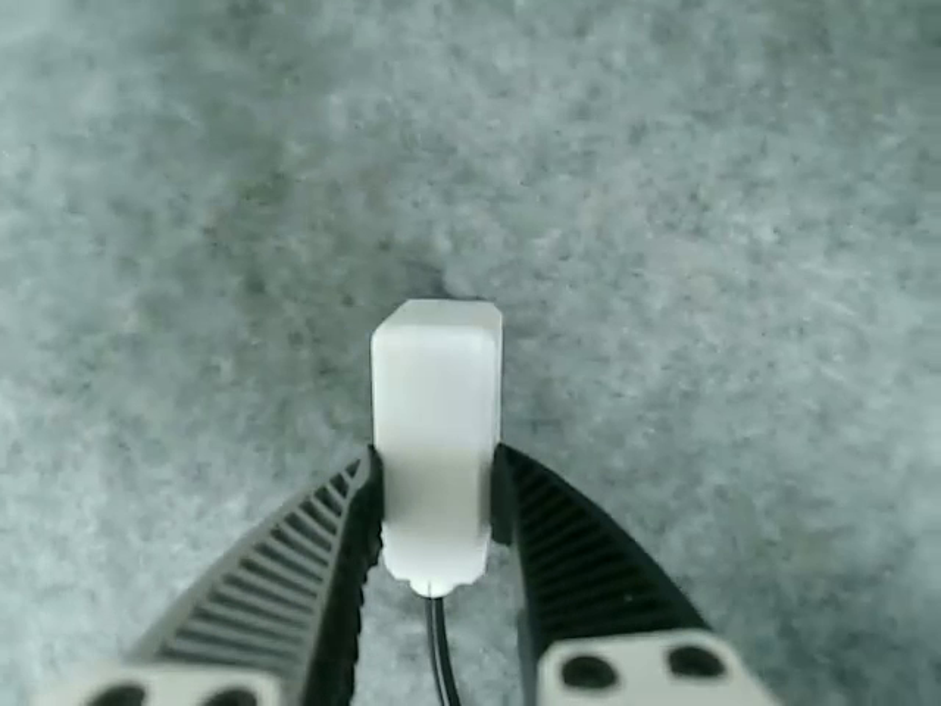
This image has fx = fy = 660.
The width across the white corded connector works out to 0.9 inches.
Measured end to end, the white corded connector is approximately 2.3 inches.
